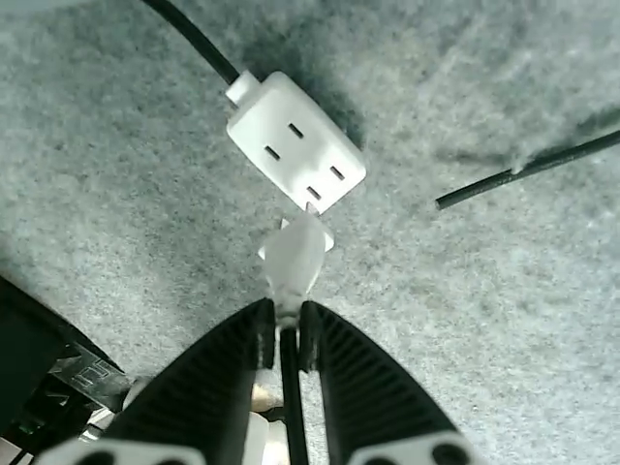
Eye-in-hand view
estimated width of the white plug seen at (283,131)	3.1 cm
